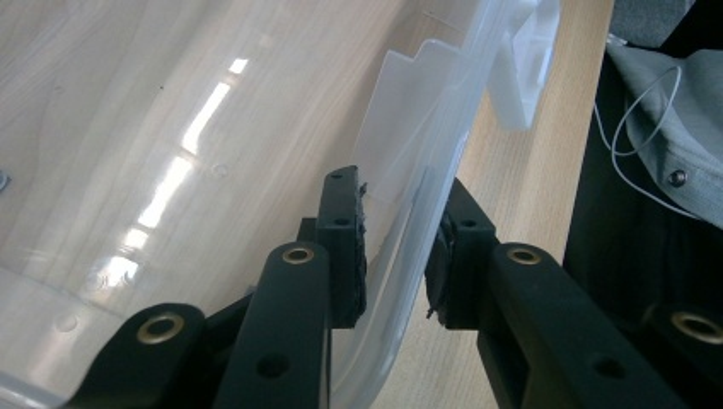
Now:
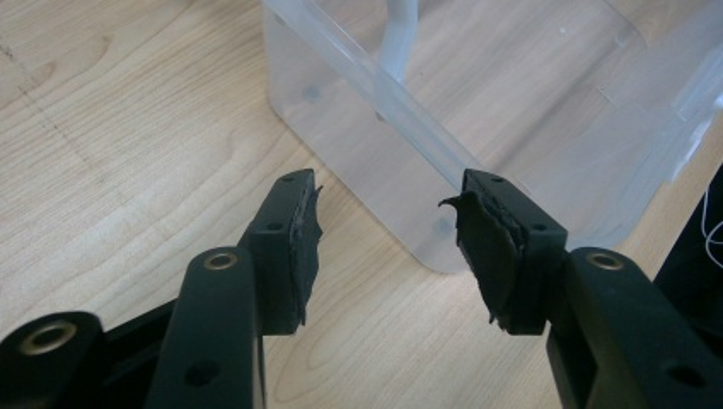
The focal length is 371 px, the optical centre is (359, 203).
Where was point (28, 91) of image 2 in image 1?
out of view
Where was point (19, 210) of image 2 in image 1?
out of view
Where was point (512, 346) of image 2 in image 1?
out of view
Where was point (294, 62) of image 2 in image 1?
out of view
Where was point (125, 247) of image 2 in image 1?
out of view
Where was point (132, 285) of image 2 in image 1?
out of view
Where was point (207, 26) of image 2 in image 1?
out of view
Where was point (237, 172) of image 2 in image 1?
out of view
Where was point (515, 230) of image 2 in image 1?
on the gripper
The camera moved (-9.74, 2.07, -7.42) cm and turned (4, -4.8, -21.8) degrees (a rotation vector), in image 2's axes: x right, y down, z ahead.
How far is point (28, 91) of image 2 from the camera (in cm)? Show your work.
Match in image 1: out of view, so can't triangulate
Estimated depth ≈ 20.3 cm
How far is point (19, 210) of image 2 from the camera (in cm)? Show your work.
Match in image 1: out of view, so can't triangulate
Estimated depth ≈ 18.4 cm
